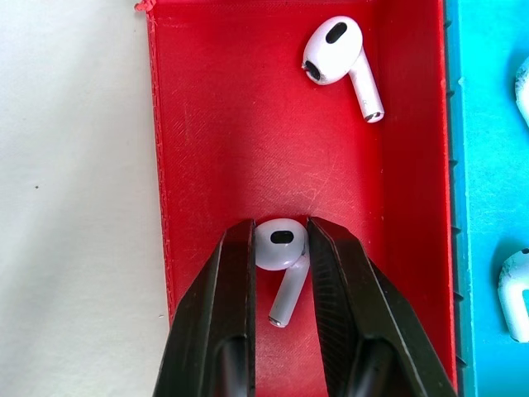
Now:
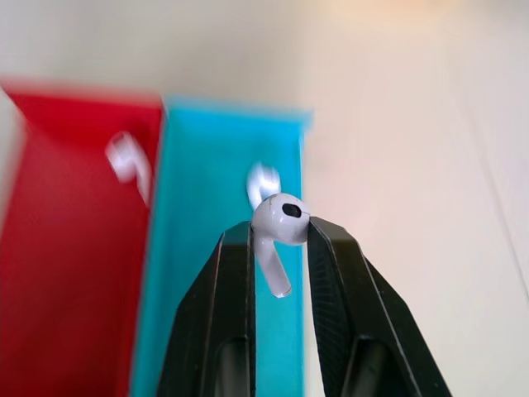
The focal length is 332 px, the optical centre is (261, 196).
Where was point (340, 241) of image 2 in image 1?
on the gripper
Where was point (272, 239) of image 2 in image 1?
moved
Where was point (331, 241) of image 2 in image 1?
on the gripper
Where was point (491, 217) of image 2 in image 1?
out of view
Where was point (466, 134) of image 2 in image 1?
out of view
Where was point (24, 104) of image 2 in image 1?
out of view
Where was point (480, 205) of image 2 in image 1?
out of view
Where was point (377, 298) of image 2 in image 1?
on the gripper
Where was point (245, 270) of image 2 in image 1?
on the gripper
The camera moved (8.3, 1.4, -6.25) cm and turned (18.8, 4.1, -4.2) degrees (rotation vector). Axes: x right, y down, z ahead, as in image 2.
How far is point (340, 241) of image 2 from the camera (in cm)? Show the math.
In image 1: it moves with the camera, so can't triangulate
Depth ≈ 7.7 cm
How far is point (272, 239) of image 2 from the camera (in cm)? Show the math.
In image 1: it moved, so can't triangulate
Depth ≈ 9.9 cm
